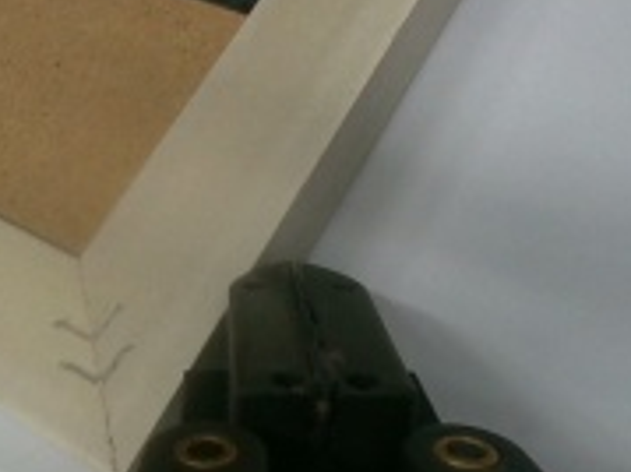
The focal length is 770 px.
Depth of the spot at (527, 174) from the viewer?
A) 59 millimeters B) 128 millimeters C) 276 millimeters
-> B
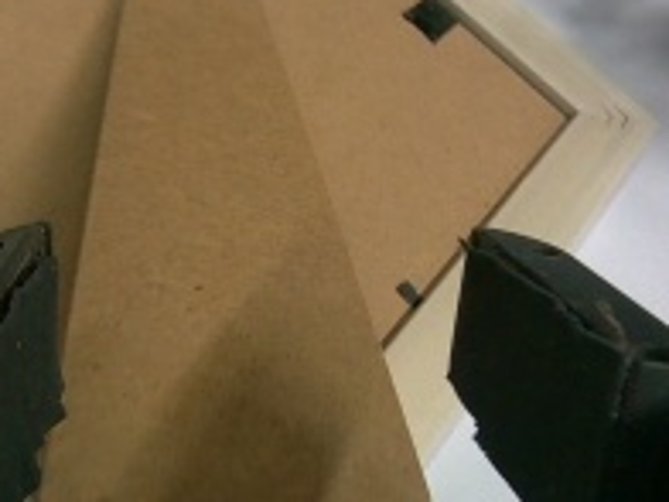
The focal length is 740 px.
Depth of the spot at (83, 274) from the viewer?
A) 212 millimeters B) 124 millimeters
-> B
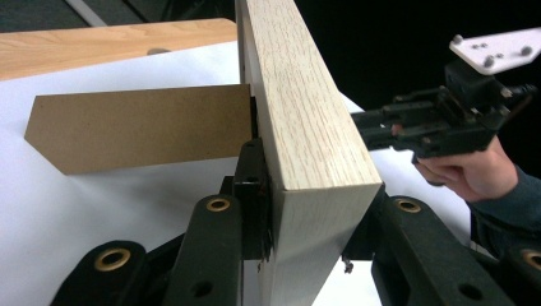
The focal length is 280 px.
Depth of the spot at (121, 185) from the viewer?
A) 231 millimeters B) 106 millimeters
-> A
